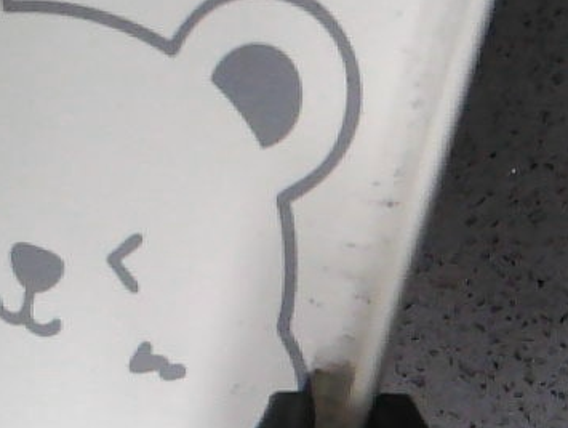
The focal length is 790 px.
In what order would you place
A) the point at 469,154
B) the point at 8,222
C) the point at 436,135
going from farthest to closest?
the point at 469,154 > the point at 8,222 > the point at 436,135

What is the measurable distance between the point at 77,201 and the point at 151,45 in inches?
1.21

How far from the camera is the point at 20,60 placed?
0.493 feet

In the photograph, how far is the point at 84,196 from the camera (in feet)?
0.477

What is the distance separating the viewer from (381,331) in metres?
0.121

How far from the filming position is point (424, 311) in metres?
0.206

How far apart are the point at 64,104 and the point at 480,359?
11.8cm

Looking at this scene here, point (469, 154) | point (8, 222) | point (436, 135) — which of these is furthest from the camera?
point (469, 154)

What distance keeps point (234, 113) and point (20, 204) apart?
1.79 inches

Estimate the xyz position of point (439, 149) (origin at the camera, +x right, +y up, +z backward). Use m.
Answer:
(0.024, 0.010, -0.122)

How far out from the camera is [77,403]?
0.145m

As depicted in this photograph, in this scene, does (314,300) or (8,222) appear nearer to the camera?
(314,300)

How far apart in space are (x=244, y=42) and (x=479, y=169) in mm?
94

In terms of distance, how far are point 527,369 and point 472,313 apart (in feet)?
0.064

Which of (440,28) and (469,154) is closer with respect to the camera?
(440,28)

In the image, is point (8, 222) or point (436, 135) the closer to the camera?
point (436, 135)

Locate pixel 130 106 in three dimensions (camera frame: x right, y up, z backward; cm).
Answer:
(-2.7, 1.9, -14.2)

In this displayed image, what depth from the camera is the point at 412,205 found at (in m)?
0.124

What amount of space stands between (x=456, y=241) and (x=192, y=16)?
0.100 metres

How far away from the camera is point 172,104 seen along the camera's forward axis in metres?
0.139

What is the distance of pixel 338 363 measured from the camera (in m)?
0.127

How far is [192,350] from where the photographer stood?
0.137 meters

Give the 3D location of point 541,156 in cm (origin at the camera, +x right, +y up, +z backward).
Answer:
(6.7, 1.5, -20.2)
